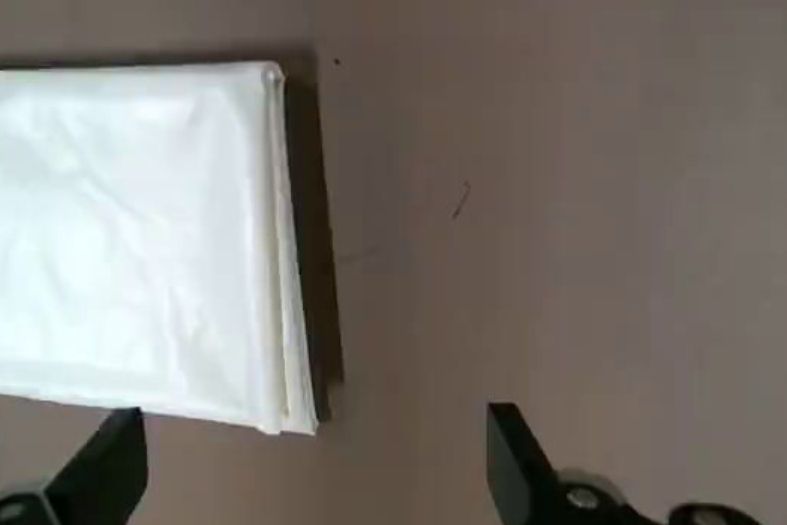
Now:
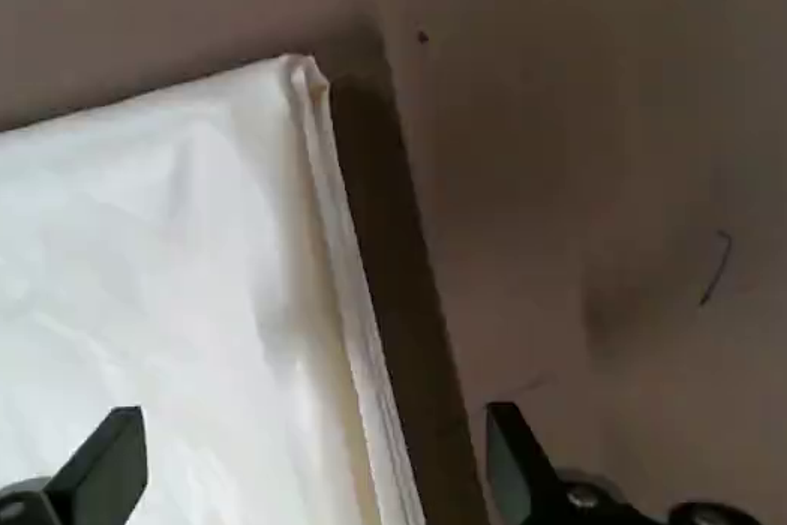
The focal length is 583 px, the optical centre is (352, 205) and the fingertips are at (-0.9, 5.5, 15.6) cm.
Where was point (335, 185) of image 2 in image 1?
[279, 131]
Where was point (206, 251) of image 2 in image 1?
[203, 159]
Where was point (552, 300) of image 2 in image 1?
[381, 206]
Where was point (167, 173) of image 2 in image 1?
[187, 112]
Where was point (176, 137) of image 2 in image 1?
[195, 93]
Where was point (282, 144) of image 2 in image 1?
[255, 107]
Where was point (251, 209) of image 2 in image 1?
[233, 139]
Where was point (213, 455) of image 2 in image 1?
[185, 277]
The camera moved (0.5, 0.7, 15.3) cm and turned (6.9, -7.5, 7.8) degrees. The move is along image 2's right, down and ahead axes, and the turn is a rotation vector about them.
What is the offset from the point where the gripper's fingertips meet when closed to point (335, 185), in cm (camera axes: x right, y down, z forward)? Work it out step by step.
Match in image 1: (279, 131)
Lens distortion: small
Corrected for the turn = (279, 131) rotated by (-6.9, 7.5, -7.8) degrees = (351, 207)
Disparity in y = 207 - 185 = 22 px
Pixels from centre = 207 - 205 = 2 px
Depth = (focal length × move down - pixels from centre × move ahead) / disparity = (583 × 0.7 - 2 × 15.3) / 22 = (408.1 - 30.6) / 22 = 377.5 / 22 = 17.2 cm
Right of the camera = (x - centre x) × depth / focal length = (335 - 352) × 17.2 / 583 = -0.5 cm
Down from the camera = (y - centre y) × depth / focal length = (185 - 205) × 17.2 / 583 = -0.6 cm
From the fingertips = (right, down, depth) - fingertips = (-0.5, -0.6, 17.2) - (-0.9, 5.5, 15.6) = (0.4, -6.1, 1.6) cm
Between the fingers? no
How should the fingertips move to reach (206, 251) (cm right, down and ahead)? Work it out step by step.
Match in image 1: (203, 159)
Lens distortion: small
Corrected for the turn = (203, 159) rotated by (-6.9, 7.5, -7.8) degrees = (282, 244)
Disparity in x = 282 - 206 = 76 px
Pixels from centre = 282 - 352 = -70 px
Depth = (focal length × move right - pixels from centre × move ahead) / disparity = (583 × 0.5 - (-70) × 15.3) / 76 = (291.5 - (-1071)) / 76 = 1362.5 / 76 = 17.9 cm
Right of the camera = (x - centre x) × depth / focal length = (206 - 352) × 17.9 / 583 = -4.5 cm
Down from the camera = (y - centre y) × depth / focal length = (251 - 205) × 17.9 / 583 = 1.4 cm
From the fingertips = (right, down, depth) - fingertips = (-4.5, 1.4, 17.9) - (-0.9, 5.5, 15.6) = (-3.6, -4.1, 2.3) cm
Between the fingers? no
